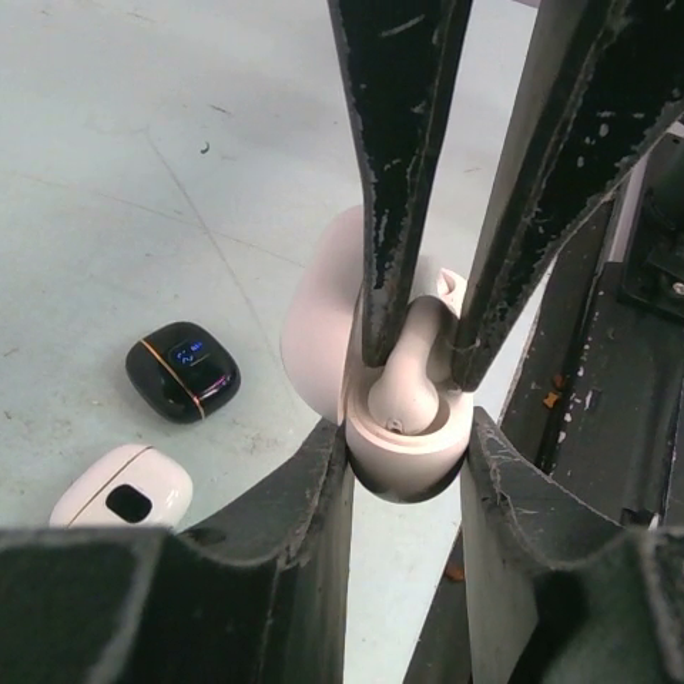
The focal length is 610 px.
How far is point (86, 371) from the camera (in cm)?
31.0
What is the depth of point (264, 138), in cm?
43.7
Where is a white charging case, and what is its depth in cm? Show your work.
Position in the image: (131, 492)
Opposite edges: (71, 485), (191, 485)
Size in pixels = 191 − 71 = 120 px
Physical size ≈ 4.8 cm
Distance = focal length × physical size ÷ size in pixels = 610 × 4.8 ÷ 120 = 24.4 cm
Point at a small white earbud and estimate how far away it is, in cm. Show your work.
Position in the image: (403, 398)
Opposite edges: (389, 431), (443, 322)
Size in pixels = √((443 − 389)² + (431 − 322)²) = 122 px
Physical size ≈ 2.3 cm
Distance = focal length × physical size ÷ size in pixels = 610 × 2.3 ÷ 122 = 11.5 cm
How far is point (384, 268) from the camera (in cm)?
9.1
